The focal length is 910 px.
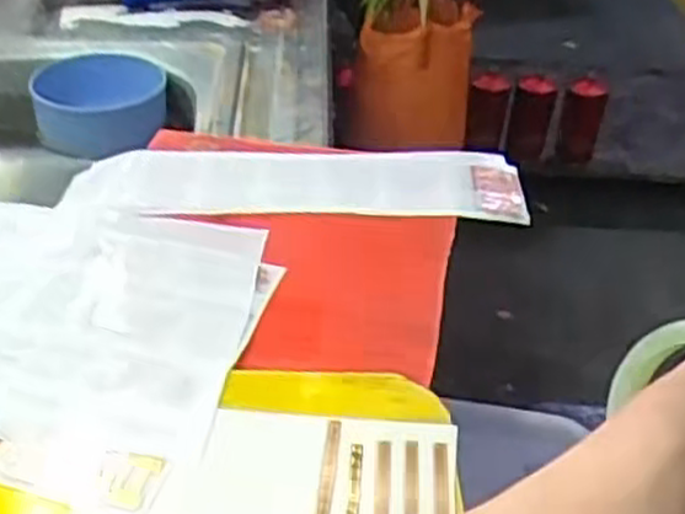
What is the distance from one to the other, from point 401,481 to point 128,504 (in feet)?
0.379

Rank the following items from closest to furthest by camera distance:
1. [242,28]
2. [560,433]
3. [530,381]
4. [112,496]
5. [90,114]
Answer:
[112,496]
[90,114]
[242,28]
[560,433]
[530,381]

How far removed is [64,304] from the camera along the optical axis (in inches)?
18.61

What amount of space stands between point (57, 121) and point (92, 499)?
0.445 meters

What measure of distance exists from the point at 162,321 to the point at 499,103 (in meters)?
1.705

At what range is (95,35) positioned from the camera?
857 millimetres

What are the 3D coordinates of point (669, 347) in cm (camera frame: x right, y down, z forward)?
(10.6, 2.9, 30.0)

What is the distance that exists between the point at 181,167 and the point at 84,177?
7.2 cm

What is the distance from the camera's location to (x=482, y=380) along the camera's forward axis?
1.584m

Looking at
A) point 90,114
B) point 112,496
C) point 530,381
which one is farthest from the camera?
point 530,381

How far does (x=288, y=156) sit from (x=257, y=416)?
25.5 cm

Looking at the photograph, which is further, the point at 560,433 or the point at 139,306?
the point at 560,433

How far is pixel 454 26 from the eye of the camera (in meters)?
1.115

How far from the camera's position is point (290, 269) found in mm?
518

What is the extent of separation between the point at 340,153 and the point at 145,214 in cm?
14.7

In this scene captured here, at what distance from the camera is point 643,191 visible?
6.911 feet

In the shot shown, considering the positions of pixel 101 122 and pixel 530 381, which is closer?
pixel 101 122

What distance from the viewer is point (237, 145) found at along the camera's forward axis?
0.632 m

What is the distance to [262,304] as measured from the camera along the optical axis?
48.4cm

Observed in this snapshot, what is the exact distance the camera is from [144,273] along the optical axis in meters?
0.501

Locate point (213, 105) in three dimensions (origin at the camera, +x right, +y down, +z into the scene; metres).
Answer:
(-0.104, -0.123, 0.729)

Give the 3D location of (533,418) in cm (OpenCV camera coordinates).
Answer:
(21.9, 18.6, 105.2)

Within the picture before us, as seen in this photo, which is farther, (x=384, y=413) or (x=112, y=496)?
(x=384, y=413)
